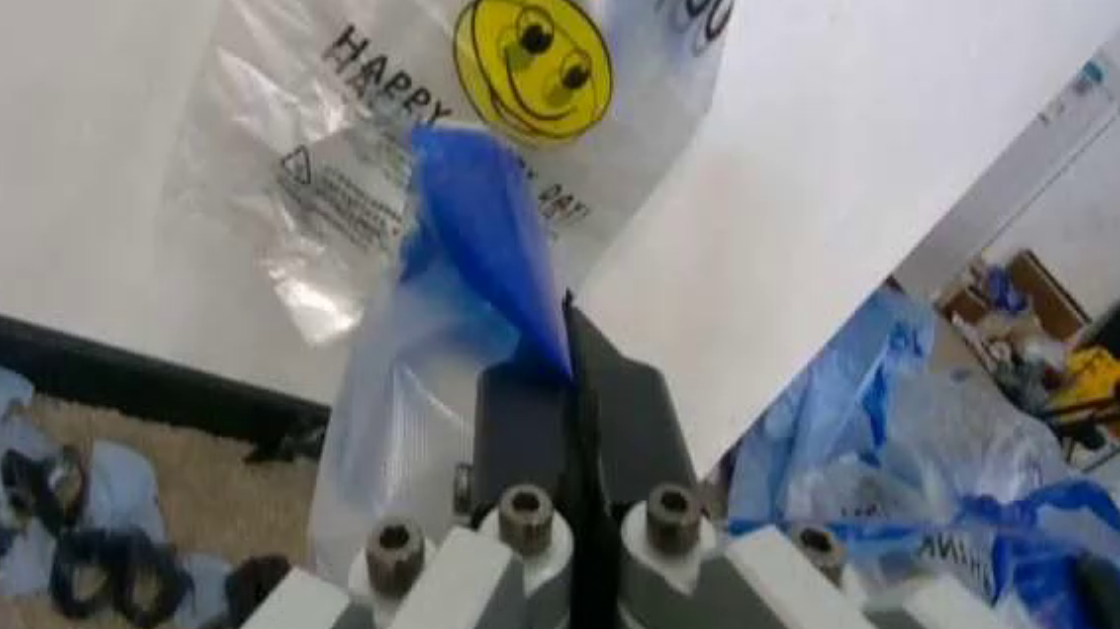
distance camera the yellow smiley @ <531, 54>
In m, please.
about 0.364 m
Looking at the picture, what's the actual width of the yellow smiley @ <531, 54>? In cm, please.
about 9.9 cm
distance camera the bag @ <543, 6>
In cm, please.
about 35.3 cm
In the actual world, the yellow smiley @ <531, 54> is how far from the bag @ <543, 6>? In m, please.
about 0.020 m
